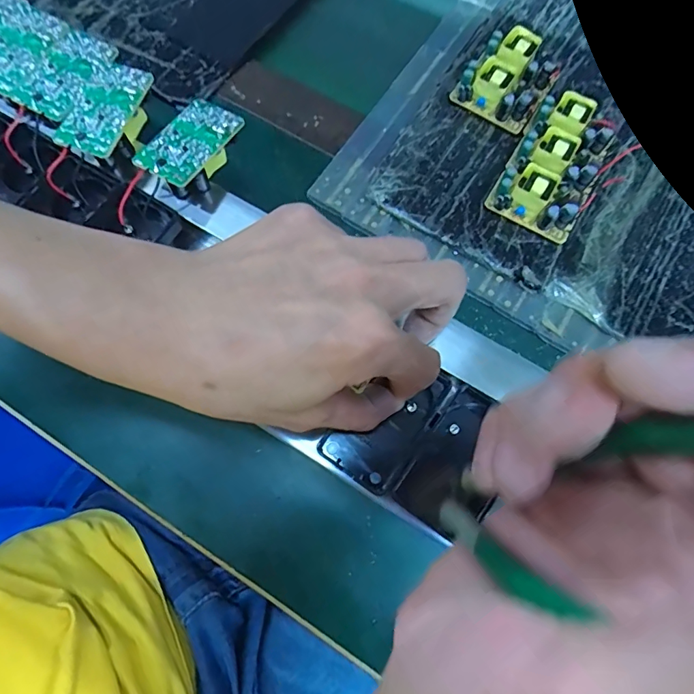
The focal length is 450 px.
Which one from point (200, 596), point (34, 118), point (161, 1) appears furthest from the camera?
point (161, 1)

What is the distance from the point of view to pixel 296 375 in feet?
0.553

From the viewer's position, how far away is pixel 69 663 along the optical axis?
0.293 meters

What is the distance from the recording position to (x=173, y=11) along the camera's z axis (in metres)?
0.400

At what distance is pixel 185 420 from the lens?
0.323m

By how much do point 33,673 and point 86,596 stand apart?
2.35 inches

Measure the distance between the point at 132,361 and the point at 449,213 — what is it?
0.254 m

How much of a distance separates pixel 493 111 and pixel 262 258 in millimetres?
280

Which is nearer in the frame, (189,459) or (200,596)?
(189,459)

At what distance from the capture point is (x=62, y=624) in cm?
30.5

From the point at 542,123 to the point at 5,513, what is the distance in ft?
2.321

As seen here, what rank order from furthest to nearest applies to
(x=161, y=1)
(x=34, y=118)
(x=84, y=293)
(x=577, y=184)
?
(x=161, y=1) > (x=577, y=184) > (x=34, y=118) > (x=84, y=293)

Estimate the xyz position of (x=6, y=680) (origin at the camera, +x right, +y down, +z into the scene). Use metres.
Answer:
(-0.208, 0.204, 0.273)

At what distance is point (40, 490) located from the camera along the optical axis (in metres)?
0.592

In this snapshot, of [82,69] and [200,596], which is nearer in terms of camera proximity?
[82,69]

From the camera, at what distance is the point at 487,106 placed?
35.6cm

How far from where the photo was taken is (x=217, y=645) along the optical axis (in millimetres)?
358

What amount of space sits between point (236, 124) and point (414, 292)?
172 mm

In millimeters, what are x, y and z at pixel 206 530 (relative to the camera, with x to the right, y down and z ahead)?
(-92, 120, 291)

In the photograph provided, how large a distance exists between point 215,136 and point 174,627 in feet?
1.214

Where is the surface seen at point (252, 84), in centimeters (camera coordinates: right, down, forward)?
(-8.2, -22.7, 38.6)

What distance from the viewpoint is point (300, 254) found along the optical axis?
0.581ft

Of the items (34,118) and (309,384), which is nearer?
(309,384)
